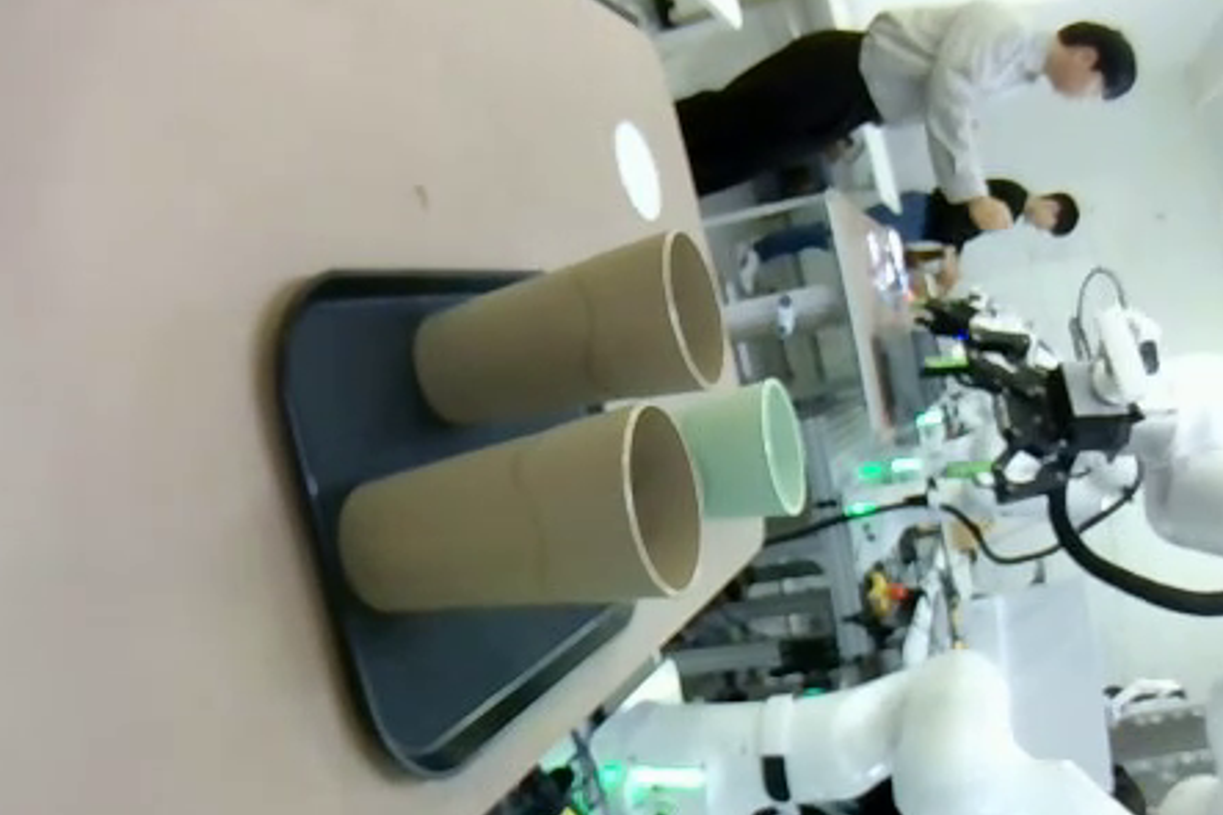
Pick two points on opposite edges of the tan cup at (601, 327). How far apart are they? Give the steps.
Real size ≈ 17.1 cm
Opposite edges: (414, 365), (717, 304)
Size in pixels = √((717 − 414)² + (365 − 304)²) = 309 px
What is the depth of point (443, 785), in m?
0.520
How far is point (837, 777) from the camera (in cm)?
96.4
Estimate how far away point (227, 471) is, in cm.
41.2
